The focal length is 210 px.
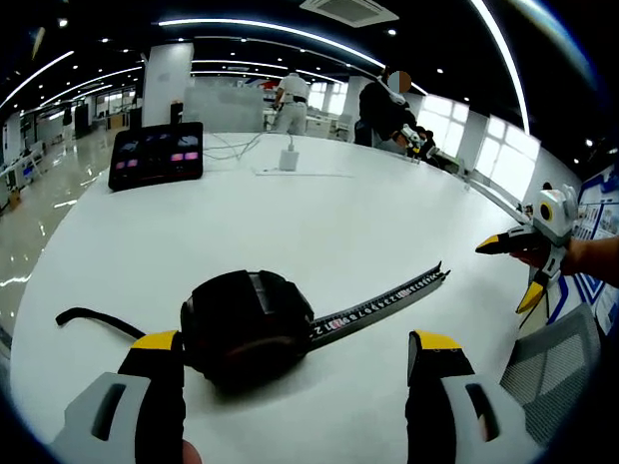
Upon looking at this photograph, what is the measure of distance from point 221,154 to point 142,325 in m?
0.560

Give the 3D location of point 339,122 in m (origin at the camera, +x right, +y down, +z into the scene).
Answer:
(0.825, -2.934, 5.068)

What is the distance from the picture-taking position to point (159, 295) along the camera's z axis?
0.165m

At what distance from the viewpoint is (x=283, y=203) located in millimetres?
374

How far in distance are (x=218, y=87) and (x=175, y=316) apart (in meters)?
1.109

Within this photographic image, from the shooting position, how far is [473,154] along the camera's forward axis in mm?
3559

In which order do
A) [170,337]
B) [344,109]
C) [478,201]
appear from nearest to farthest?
1. [170,337]
2. [478,201]
3. [344,109]

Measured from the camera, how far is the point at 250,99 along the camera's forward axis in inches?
36.30

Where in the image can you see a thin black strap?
(82,312)

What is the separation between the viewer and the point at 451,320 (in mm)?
210

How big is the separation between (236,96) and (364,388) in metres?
1.196

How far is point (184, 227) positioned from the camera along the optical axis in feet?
0.862

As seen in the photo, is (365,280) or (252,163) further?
(252,163)

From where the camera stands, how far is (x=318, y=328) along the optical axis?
0.174 metres

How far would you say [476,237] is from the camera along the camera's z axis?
18.09 inches

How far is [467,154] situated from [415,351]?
5515mm

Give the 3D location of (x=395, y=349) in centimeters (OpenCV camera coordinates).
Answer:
(8.6, 11.5, 17.2)

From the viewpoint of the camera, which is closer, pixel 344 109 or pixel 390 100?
pixel 390 100
